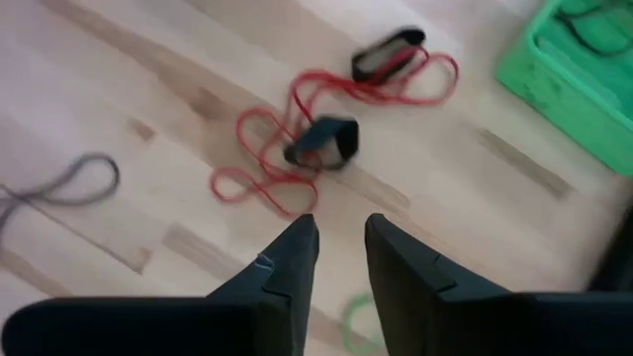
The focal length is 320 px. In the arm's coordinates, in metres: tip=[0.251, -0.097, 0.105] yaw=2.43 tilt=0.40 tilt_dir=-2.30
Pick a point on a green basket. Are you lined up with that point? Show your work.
Green basket: pixel (575, 84)
Where the gripper would land: (328, 208)
Gap right in the picture ~ 0.141 m
Gap up in the picture ~ 0.075 m
Picture right, in the arm's axes = (cos(yaw), sin(yaw)) = (cos(2.43), sin(2.43)) = (-0.757, 0.653)
Picture up, in the arm's axes = (-sin(yaw), cos(yaw)) = (-0.653, -0.757)
Move = gap right * picture right + gap up * picture up = 0.141 * (-0.757, 0.653) + 0.075 * (-0.653, -0.757) = (-0.156, 0.035) m
Goal = tip + move = (0.251, -0.097) + (-0.156, 0.035) = (0.095, -0.062) m
Length of the move = sqrt((-0.156)**2 + 0.035**2) = 0.160 m
Lined up (within 0.02 m)? 0.160 >= 0.02, so no
